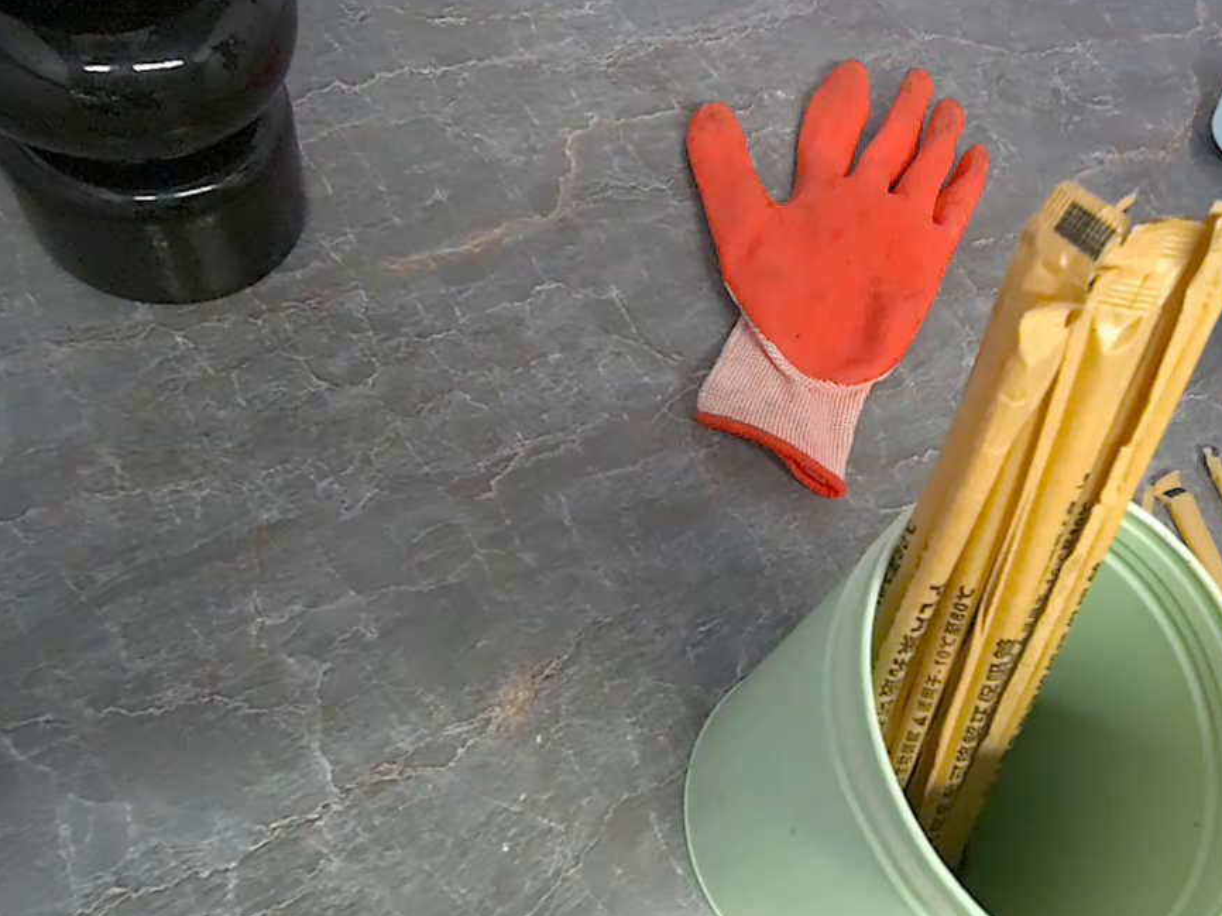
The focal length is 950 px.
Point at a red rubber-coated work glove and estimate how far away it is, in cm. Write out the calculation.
Position in the image: (831, 261)
Opposite edges: (705, 206), (927, 309)
Size in the image = √((927 − 705)² + (309 − 206)²) = 245 px
Actual size ≈ 10.7 cm
Distance from the camera = focal length × actual size / size in the image = 950 × 10.7 / 245 = 41.5 cm
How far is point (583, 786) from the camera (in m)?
0.321
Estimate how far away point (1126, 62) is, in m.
0.562
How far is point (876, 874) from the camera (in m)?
0.194
